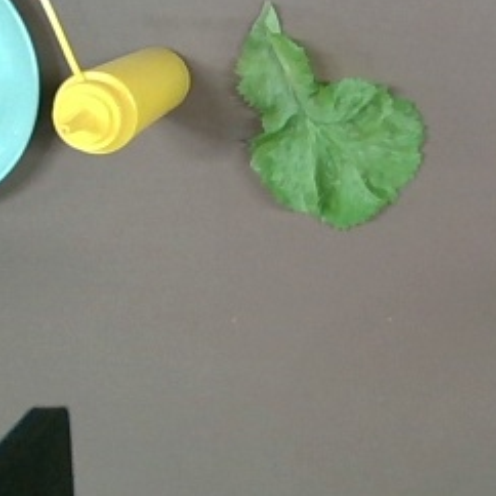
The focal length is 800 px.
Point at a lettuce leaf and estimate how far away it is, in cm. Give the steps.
Pixel: (328, 142)
Opposite edges: (237, 75), (400, 192)
Span in the image = √((400 − 237)² + (192 − 75)²) = 201 px
Actual span ≈ 14.6 cm
Distance from the camera = focal length × actual span / span in the image = 800 × 14.6 / 201 = 58.1 cm
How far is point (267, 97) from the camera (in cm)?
56.7
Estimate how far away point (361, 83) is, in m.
0.569
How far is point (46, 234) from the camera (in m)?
0.605
